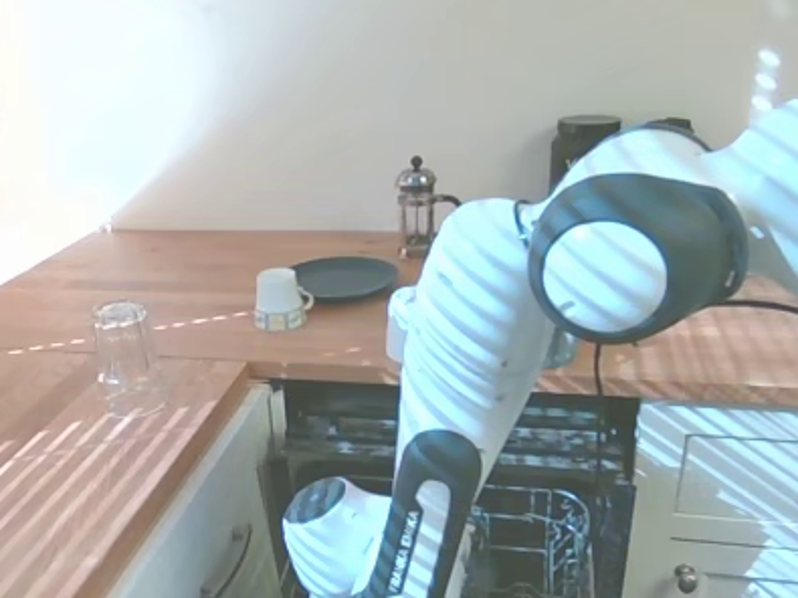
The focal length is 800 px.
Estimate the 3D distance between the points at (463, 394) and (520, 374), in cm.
4.8
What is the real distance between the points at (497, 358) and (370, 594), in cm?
23.6
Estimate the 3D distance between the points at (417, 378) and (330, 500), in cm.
18.3
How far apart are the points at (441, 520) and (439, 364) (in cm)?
12.5
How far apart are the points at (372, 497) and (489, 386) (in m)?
0.212
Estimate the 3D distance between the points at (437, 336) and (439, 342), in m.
0.005
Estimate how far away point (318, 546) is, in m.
0.763
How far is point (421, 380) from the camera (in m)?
0.646
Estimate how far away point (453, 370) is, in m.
0.625
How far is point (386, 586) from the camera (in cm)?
67.2
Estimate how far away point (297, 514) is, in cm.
77.6
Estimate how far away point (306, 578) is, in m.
0.788
